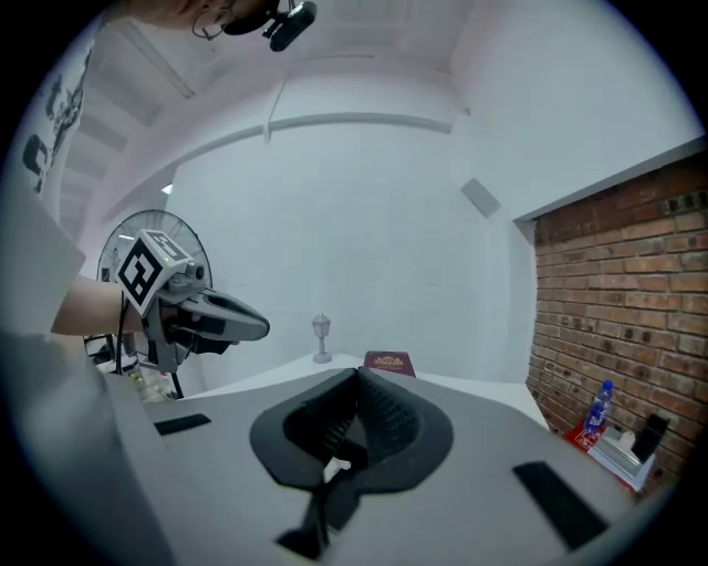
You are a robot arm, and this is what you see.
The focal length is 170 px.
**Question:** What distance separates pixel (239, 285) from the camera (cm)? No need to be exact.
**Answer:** 93 centimeters

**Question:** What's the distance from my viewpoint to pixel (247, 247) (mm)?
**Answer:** 932 millimeters

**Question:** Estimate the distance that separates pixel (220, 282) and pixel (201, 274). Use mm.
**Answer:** 1019 millimeters

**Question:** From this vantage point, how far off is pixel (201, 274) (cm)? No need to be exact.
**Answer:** 18 centimeters

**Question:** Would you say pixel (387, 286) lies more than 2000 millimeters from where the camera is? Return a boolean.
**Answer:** False

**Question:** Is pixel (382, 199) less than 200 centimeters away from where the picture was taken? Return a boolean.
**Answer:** True

